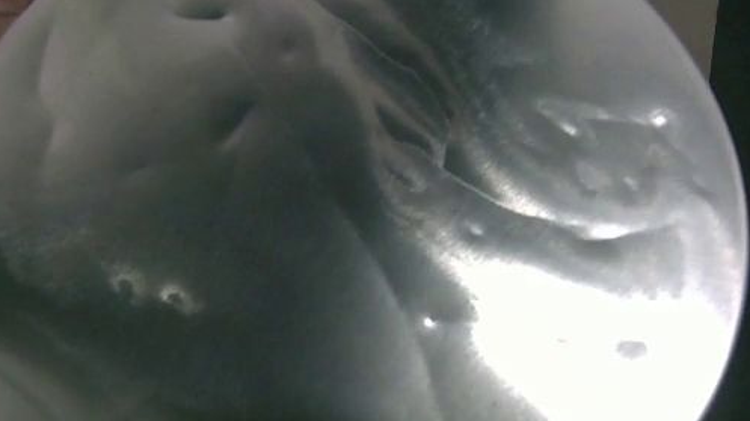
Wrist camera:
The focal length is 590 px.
Input: How far is the round shiny disc from the end of the gripper fingers? (in cm)
Output: 9.4
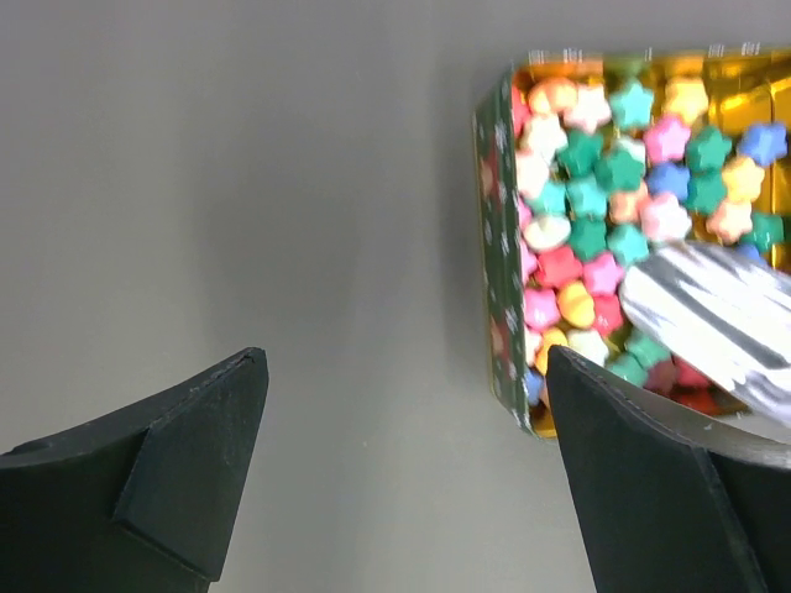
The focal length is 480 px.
Input: How far is the shiny gold square tin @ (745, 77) from the end of the gripper fingers? (in cm)
Output: 24.9
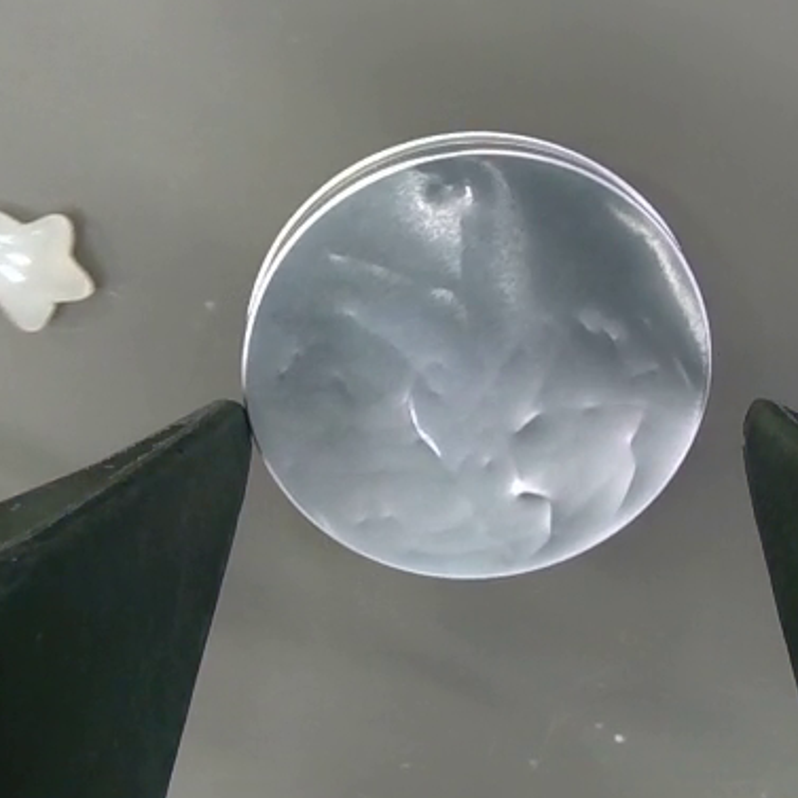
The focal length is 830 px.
Input: How far is the round shiny disc from the end of the gripper fingers? (in cm)
Output: 1.6
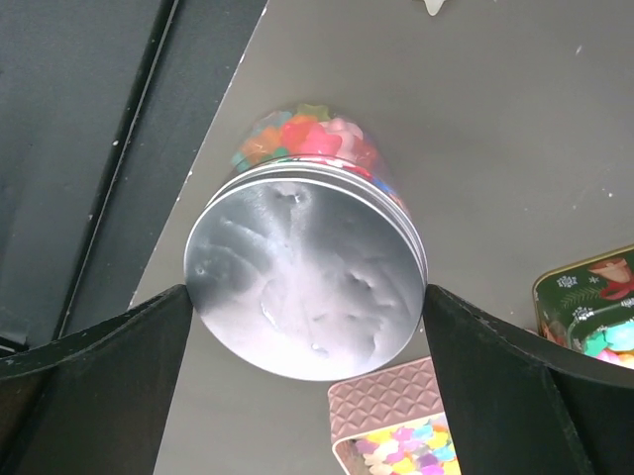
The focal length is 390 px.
Input: How far is the green tin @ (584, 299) from the end of the gripper fingers? (in cm)
Output: 18.9
